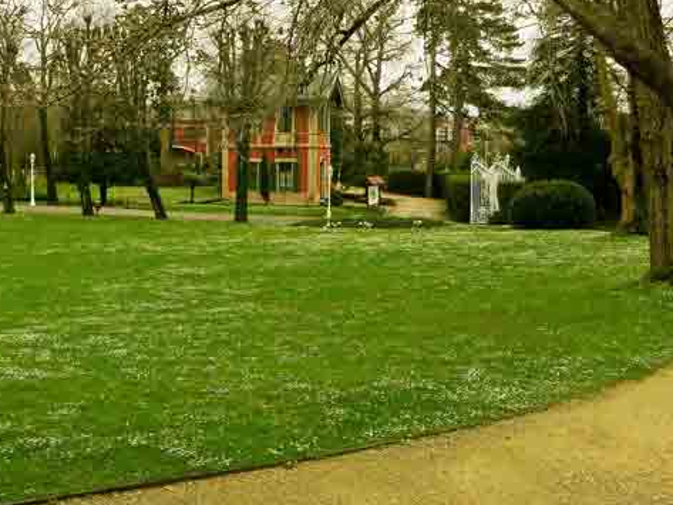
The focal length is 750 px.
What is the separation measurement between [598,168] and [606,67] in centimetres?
1266

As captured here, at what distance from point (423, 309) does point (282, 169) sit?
35.6 metres

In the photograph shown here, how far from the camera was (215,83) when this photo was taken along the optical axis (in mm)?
32155

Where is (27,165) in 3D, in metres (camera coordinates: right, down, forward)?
(-23.29, -6.49, 54.57)

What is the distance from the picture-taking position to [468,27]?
33.6 ft

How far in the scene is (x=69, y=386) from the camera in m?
8.05

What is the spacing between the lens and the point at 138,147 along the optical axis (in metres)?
34.2

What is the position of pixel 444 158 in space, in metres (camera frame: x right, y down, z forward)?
(8.93, -7.91, 64.04)

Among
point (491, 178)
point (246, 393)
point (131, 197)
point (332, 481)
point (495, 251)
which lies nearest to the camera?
point (332, 481)

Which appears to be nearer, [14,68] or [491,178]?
[14,68]

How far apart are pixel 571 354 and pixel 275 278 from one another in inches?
310

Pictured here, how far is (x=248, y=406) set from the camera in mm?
7543

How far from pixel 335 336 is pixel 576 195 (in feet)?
72.2

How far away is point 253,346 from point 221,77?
2051cm

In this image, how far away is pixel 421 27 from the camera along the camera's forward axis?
33.0 ft

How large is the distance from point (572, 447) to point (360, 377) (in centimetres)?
253

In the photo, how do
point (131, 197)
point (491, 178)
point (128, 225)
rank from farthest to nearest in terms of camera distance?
1. point (131, 197)
2. point (491, 178)
3. point (128, 225)

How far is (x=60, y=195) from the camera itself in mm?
52536

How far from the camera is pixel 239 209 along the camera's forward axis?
111ft

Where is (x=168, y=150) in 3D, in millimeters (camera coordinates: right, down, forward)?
(-13565, -8265, 59571)

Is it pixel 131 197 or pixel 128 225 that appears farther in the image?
pixel 131 197

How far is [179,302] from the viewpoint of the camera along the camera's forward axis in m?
13.4

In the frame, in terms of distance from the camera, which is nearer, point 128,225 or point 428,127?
point 128,225
